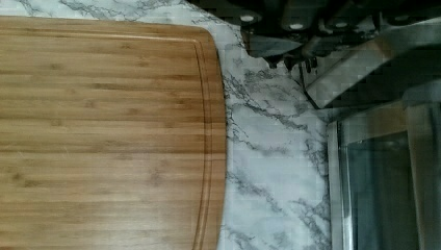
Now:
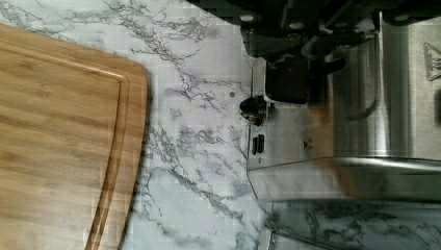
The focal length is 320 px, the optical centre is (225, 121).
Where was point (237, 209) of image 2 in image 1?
[302, 123]
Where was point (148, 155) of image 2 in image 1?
[226, 96]
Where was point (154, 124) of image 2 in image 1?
[224, 73]
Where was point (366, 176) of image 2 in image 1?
[403, 38]
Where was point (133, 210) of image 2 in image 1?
[227, 136]
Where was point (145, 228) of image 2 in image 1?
[238, 147]
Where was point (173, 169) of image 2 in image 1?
[246, 102]
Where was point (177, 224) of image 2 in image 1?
[261, 141]
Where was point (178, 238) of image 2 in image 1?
[263, 150]
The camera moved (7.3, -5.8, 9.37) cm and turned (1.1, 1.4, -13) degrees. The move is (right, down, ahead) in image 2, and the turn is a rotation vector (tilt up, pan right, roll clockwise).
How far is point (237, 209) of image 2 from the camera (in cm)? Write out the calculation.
In image 1: (302, 123)
Lens distortion: small
Corrected for the turn = (302, 123) rotated by (-1.1, -1.4, 13) degrees = (291, 145)
Shift in y = 145 - 209 = -64 px
Pixels from centre = 145 - 121 = 24 px
Depth = (focal length * move down - pixels from centre * move ahead) / shift = (320 * (-5.8) - 24 * 9.37) / (-64) = (-1856 - 224.88) / (-64) = -2080.88 / (-64) = 32.5 cm
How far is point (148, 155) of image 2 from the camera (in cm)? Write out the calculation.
In image 1: (226, 96)
Lens distortion: small
Corrected for the turn = (226, 96) rotated by (-1.1, -1.4, 13) degrees = (223, 102)
Shift in x = 223 - 148 = 75 px
Pixels from centre = 223 - 225 = -2 px
Depth = (focal length * move right - pixels from centre * move ahead) / shift = (320 * 7.3 - (-2) * 9.37) / 75 = (2336 - (-18.74)) / 75 = 2354.74 / 75 = 31.4 cm
